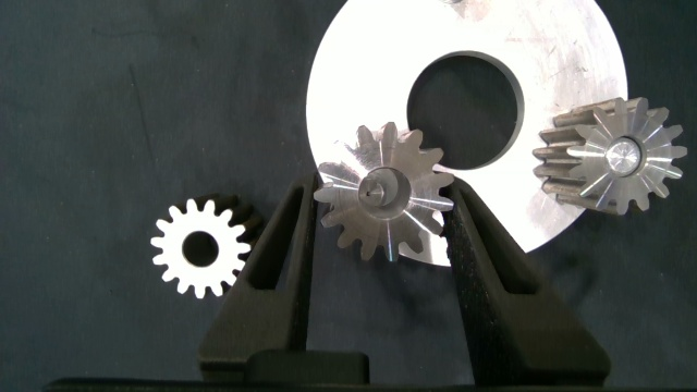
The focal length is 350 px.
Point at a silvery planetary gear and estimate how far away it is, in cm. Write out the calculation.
Position in the image: (381, 186)
Edges: (337, 241), (429, 149)
Size in the image = √((429 − 337)² + (241 − 149)²) = 130 px
Real size ≈ 3.9 cm
Distance from the camera = focal length × real size ÷ size in the image = 350 × 3.9 ÷ 130 = 10.5 cm
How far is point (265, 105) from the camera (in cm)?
16.0
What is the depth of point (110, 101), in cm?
16.2
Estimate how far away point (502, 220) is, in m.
0.16
